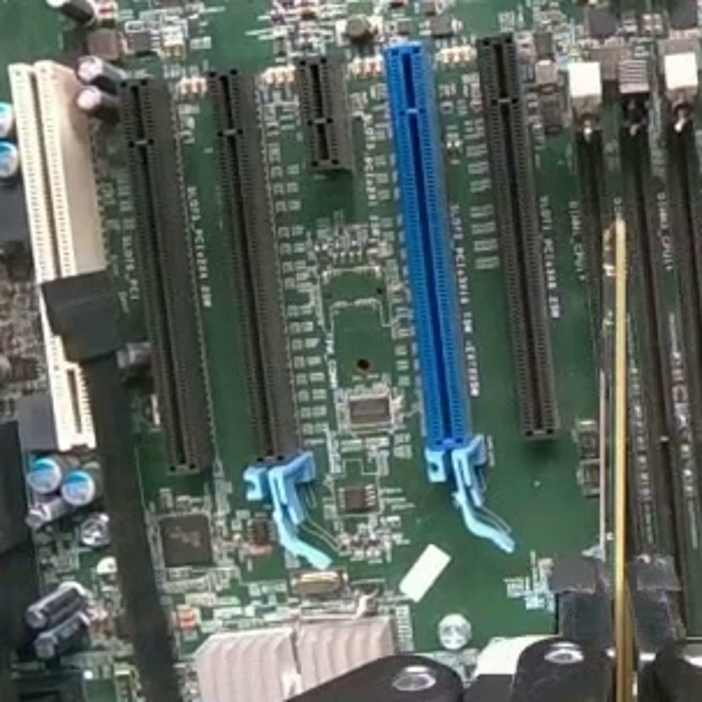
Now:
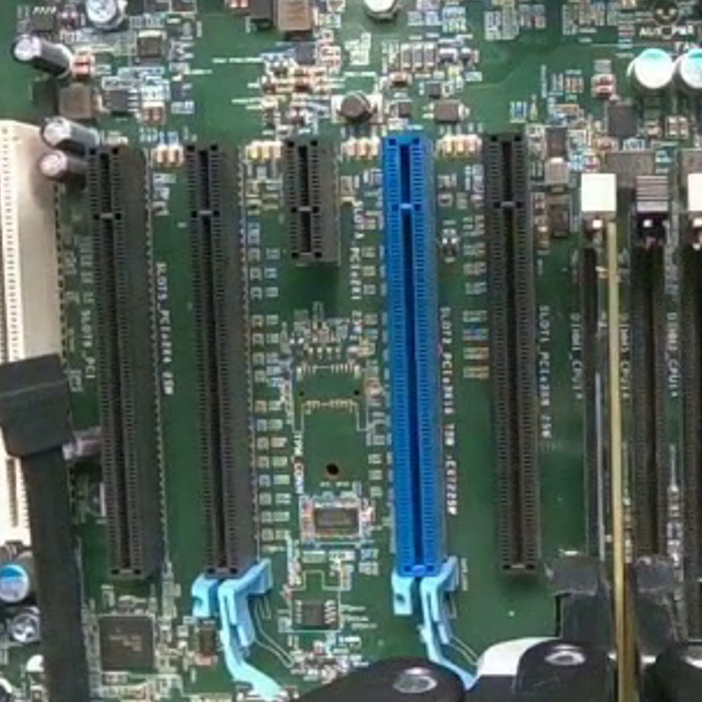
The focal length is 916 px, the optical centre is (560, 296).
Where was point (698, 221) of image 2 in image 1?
[677, 100]
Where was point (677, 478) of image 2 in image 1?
[678, 344]
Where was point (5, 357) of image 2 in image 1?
[59, 274]
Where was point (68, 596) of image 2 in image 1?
[132, 493]
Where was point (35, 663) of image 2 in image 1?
[105, 565]
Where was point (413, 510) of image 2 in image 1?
[440, 391]
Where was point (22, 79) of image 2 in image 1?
[51, 31]
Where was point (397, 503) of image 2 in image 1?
[424, 388]
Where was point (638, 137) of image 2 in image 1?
[617, 36]
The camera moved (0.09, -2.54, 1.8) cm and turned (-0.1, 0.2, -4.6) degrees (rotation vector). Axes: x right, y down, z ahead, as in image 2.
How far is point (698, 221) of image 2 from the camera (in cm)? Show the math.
In image 1: (677, 100)
Lens distortion: small
Corrected for the turn = (677, 100) rotated by (0.1, -0.2, 4.6) degrees = (689, 108)
Parallax in y = 108 - 221 = -113 px
Pixels from centre = 108 - 296 = -188 px
Depth = (focal length * move down - pixels from centre * move ahead) / parallax = (916 * (-2.54) - (-188) * 1.8) / (-113) = (-2326.64 - (-338.4)) / (-113) = -1988.24 / (-113) = 17.6 cm
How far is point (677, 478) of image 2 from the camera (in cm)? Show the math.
In image 1: (678, 344)
Lens distortion: small
Corrected for the turn = (678, 344) rotated by (0.1, -0.2, 4.6) degrees = (671, 352)
Parallax in y = 352 - 478 = -126 px
Pixels from centre = 352 - 296 = 56 px
Depth = (focal length * move down - pixels from centre * move ahead) / parallax = (916 * (-2.54) - 56 * 1.8) / (-126) = (-2326.64 - 100.8) / (-126) = -2427.44 / (-126) = 19.3 cm
